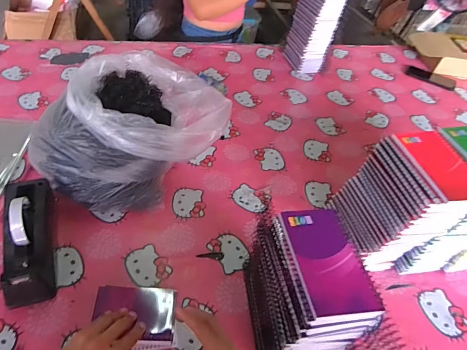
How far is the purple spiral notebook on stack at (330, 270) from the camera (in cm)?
39.3
